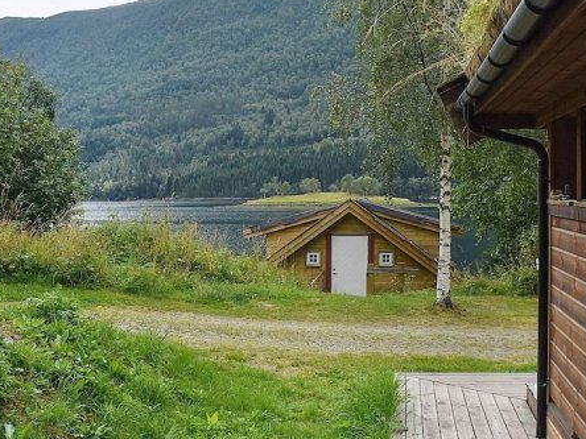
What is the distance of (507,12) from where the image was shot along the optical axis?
107 inches

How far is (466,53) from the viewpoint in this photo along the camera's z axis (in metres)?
4.01

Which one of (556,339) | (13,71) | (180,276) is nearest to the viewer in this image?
(556,339)

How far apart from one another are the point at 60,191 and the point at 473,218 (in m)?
12.1

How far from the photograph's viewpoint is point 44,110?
82.4 ft

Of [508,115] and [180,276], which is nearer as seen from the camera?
[508,115]

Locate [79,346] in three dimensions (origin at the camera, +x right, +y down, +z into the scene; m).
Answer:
(-1.66, 0.99, 5.29)

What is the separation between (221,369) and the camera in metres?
7.00

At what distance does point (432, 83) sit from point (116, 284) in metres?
6.42

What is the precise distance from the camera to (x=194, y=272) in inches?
535

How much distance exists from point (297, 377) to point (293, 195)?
49652mm

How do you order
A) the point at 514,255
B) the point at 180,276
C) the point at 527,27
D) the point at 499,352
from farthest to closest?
1. the point at 514,255
2. the point at 180,276
3. the point at 499,352
4. the point at 527,27

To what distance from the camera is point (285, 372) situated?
24.0ft

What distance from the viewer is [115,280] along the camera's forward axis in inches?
463

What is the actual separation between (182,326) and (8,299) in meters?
2.39

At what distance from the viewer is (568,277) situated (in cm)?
405

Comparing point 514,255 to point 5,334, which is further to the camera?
point 514,255

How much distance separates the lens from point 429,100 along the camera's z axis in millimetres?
11405

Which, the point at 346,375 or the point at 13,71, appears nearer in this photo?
the point at 346,375

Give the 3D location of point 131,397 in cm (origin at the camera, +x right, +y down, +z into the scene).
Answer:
(-116, 128, 488)

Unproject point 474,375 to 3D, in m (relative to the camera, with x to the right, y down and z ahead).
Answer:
(1.76, 1.51, 6.50)

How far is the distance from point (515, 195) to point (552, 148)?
41.4 ft

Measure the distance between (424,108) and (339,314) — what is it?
3.86 meters
